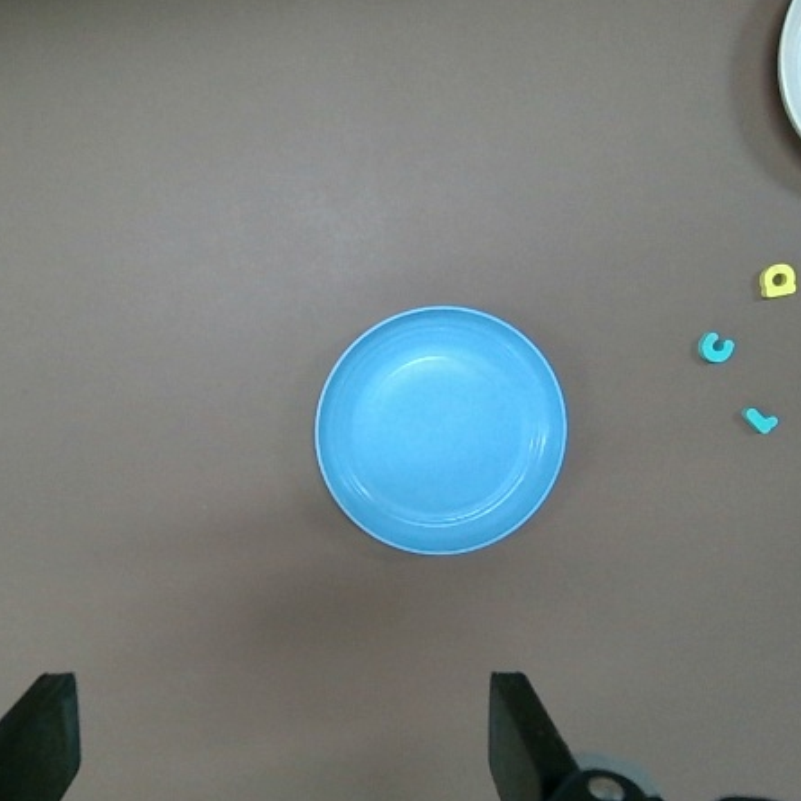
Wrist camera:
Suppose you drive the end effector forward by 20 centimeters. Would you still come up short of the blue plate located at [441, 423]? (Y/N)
Y
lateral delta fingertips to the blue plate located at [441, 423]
10.0 centimeters to the right
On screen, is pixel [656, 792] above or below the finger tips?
below
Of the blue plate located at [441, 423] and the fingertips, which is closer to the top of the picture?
the blue plate located at [441, 423]
